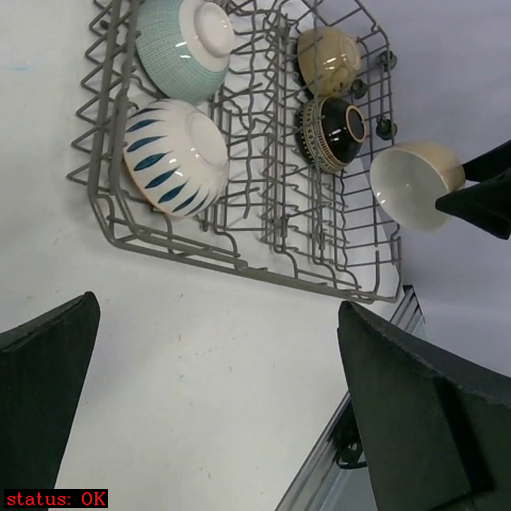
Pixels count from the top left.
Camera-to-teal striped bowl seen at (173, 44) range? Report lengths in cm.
Around 38.6 cm.
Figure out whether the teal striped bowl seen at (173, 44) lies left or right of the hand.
Left for the teal striped bowl seen at (173, 44).
